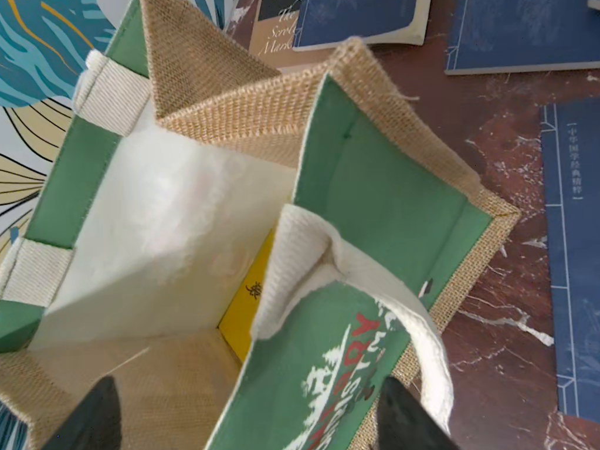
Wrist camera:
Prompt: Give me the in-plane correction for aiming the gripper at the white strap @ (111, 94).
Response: 0.080 m left, 0.022 m up

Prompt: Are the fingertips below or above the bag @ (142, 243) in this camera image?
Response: below

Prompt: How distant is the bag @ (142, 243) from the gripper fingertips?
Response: roughly 0.207 m

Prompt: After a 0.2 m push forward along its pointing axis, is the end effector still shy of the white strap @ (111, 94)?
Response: no

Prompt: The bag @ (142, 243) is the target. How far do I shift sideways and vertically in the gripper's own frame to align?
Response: 0.076 m left, 0.085 m down

